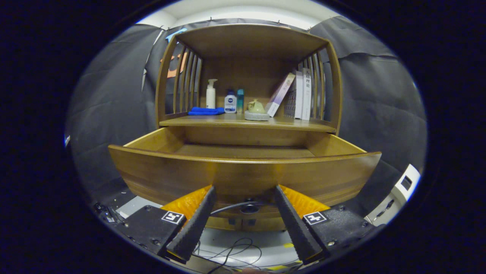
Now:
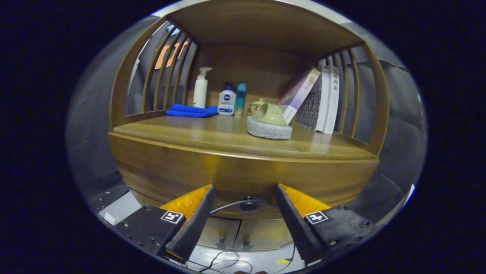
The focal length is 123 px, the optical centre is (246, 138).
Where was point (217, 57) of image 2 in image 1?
[219, 69]
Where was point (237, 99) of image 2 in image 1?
[238, 101]
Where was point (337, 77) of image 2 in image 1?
[309, 77]
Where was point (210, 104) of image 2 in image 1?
[218, 105]
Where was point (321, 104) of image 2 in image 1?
[297, 98]
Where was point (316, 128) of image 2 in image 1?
[295, 116]
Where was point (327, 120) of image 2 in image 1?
[303, 110]
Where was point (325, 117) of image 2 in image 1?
[301, 108]
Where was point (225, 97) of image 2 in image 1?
[229, 100]
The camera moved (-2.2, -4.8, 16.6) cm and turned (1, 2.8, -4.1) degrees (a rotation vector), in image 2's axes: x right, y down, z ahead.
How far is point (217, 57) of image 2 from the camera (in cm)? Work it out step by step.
Match in image 1: (219, 69)
Lens distortion: too large to triangulate
Estimated depth ~ 38.9 cm
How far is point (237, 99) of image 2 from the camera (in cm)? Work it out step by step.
Match in image 1: (238, 101)
Lens distortion: too large to triangulate
Estimated depth ~ 41.6 cm
